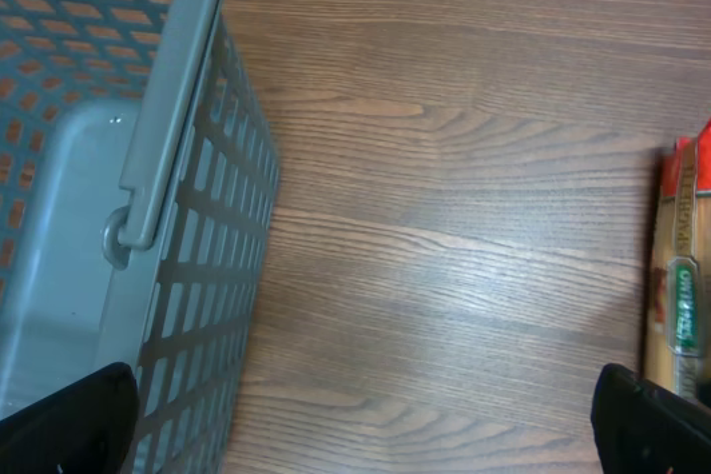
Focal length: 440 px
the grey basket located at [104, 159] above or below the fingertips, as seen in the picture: above
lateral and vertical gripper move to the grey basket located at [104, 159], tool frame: 0.26 metres to the left; 0.05 metres down
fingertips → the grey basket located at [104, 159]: 0.45 metres
